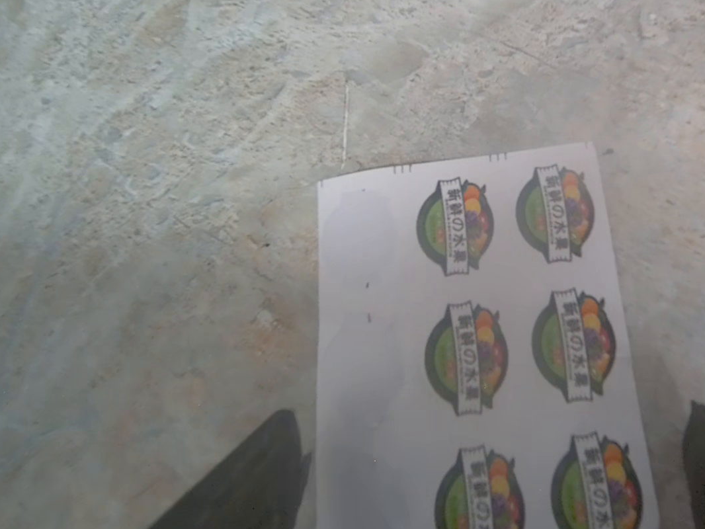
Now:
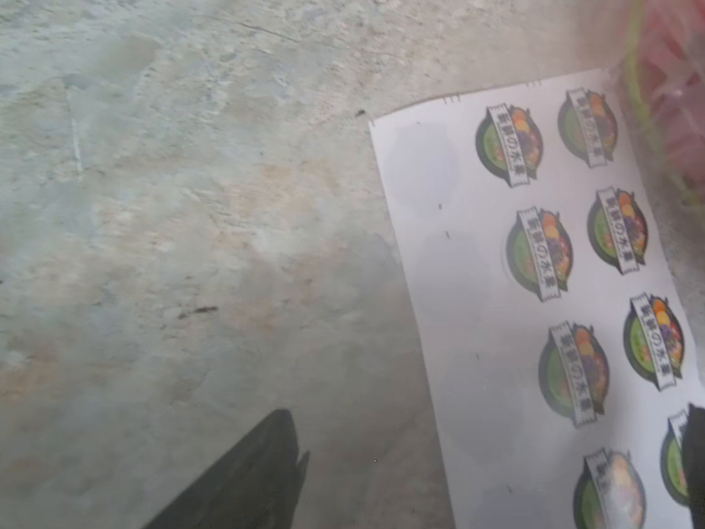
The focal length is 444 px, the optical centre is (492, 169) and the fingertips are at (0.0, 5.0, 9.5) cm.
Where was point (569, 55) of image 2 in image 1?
out of view
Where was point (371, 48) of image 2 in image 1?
[629, 84]
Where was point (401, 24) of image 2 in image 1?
[666, 62]
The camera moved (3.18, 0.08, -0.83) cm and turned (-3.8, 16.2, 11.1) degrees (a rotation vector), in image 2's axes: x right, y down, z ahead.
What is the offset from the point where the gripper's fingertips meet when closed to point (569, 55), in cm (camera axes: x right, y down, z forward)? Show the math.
Same point in image 1: out of view, so can't triangulate
Estimated depth ~ 13.3 cm
Right of the camera ~ 2.3 cm
Down from the camera ~ -3.2 cm
From the fingertips = (right, down, depth) - fingertips = (2.3, -3.2, 13.3) - (0.0, 5.0, 9.5) = (2.3, -8.2, 3.8) cm
If I closed now, would that point be between the fingertips? no
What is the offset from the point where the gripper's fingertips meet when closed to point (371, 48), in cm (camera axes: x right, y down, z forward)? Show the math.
Same point in image 1: (629, 84)
Lens distortion: small
Corrected for the turn = (629, 84) rotated by (3.8, -16.2, -11.1) degrees = (480, 45)
Disparity in x = 480 - 371 = 109 px
Pixels from centre = 480 - 492 = -12 px
Depth = (focal length * move right - pixels from centre * move ahead) / disparity = (444 * 3.18 - (-12) * (-0.83)) / 109 = (1411.92 - 9.96) / 109 = 1401.96 / 109 = 12.9 cm
Right of the camera ~ -3.5 cm
Down from the camera ~ -3.3 cm
From the fingertips = (right, down, depth) - fingertips = (-3.5, -3.3, 12.9) - (0.0, 5.0, 9.5) = (-3.5, -8.3, 3.4) cm
If I closed now, would that point be between the fingertips? no
